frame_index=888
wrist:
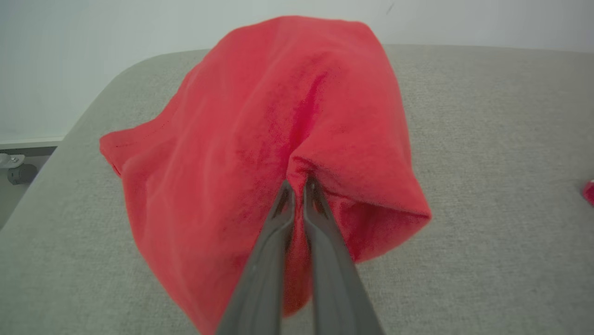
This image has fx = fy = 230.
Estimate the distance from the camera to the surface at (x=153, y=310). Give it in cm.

Roughly 12.2 cm.

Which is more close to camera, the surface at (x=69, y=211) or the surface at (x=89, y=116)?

Going with the surface at (x=69, y=211).

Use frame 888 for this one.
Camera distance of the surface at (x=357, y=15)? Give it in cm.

Maybe 38.6 cm.

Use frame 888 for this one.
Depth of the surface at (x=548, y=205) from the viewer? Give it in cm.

Roughly 15.1 cm from the viewpoint.

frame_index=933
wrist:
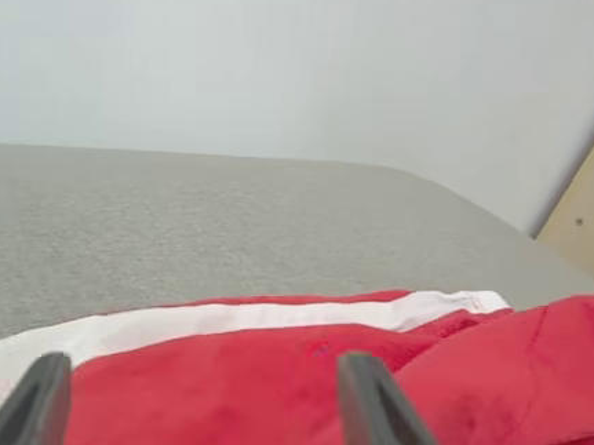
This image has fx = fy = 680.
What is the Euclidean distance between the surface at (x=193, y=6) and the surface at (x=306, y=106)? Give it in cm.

Around 19.2 cm.

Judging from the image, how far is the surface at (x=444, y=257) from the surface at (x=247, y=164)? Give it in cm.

The distance is about 16.3 cm.

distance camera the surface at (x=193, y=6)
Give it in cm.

61.7 cm from the camera.

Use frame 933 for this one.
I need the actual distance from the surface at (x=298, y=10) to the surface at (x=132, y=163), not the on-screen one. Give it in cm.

It's about 31.0 cm.

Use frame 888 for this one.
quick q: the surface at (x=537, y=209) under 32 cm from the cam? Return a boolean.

true

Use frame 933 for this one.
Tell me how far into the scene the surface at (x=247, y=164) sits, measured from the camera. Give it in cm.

Roughly 53.4 cm.

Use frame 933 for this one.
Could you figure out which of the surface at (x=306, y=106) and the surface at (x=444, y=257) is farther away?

The farther one is the surface at (x=306, y=106).

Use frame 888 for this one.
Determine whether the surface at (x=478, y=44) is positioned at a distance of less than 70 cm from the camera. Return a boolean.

true

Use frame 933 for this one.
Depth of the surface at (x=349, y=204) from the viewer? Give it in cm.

Maybe 53.4 cm.

